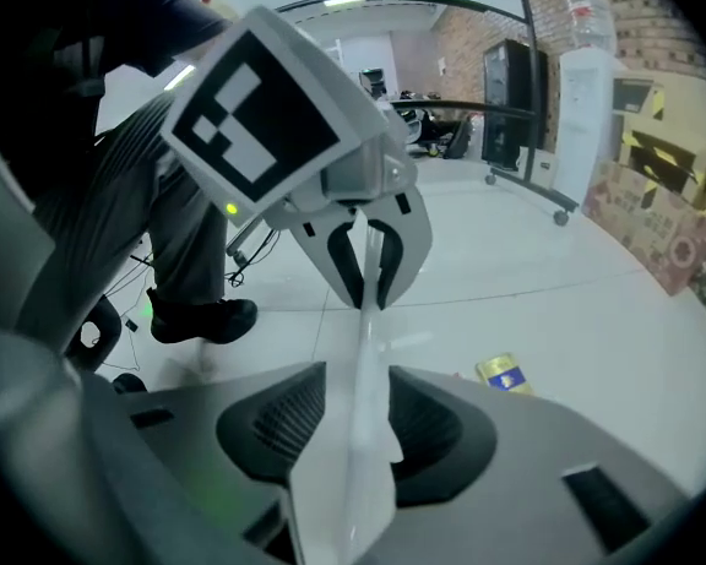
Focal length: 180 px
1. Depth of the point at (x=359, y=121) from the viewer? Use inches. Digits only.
2.4
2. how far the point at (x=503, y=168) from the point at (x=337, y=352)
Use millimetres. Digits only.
1698
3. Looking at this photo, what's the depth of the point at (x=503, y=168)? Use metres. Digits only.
1.020
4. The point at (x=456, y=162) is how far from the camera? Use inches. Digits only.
49.4
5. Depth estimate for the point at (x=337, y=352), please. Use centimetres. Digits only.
31.4
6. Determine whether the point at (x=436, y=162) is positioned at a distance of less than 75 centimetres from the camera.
No
